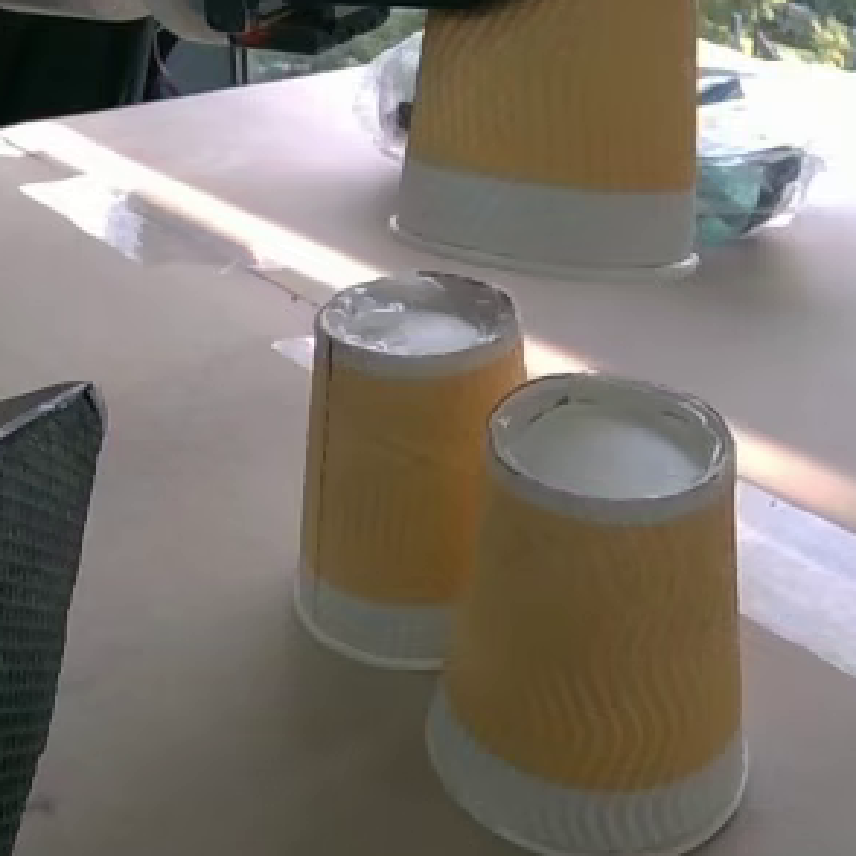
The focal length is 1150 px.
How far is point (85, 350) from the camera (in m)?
0.466
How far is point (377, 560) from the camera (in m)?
0.292
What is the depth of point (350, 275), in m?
0.539
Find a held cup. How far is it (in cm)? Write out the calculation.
Position in the image: (554, 71)
Endpoints: (421, 65), (698, 71)
Span in the image = √((698 - 421)² + (71 - 65)²) = 277 px
Physical span ≈ 6.4 cm
Depth = focal length · physical span / span in the image = 1150 · 6.4 / 277 = 26.6 cm
